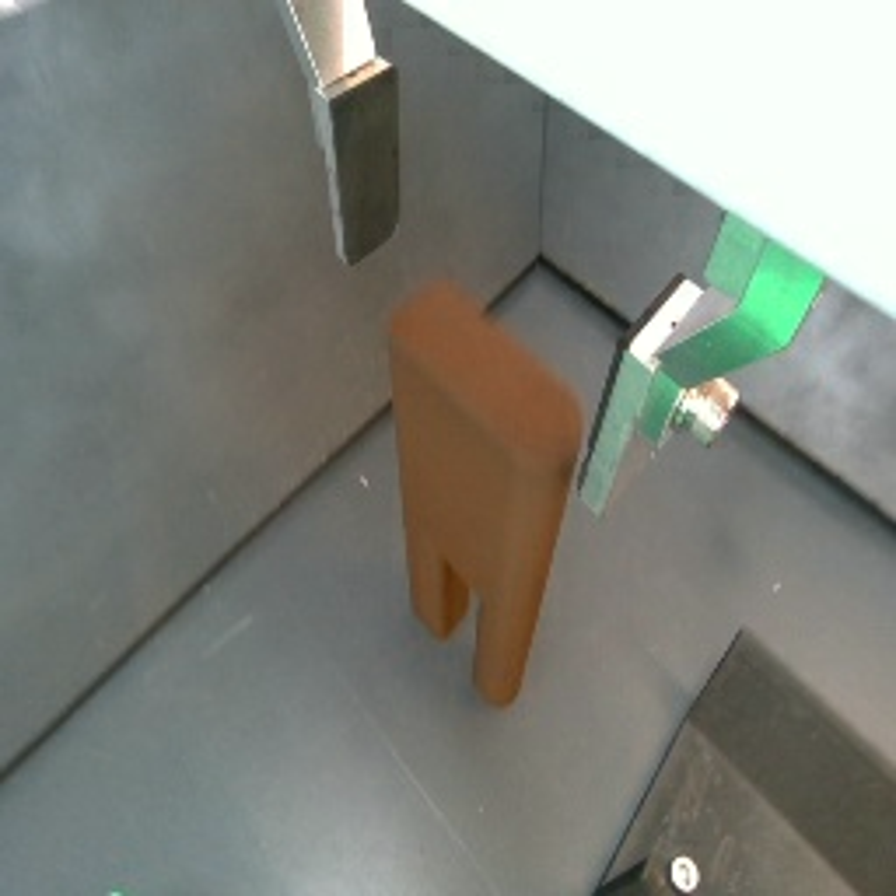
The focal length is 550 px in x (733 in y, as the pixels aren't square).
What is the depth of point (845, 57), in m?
0.058
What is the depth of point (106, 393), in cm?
25.9
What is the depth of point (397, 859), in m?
0.232
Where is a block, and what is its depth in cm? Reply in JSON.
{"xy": [491, 435], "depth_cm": 14.6}
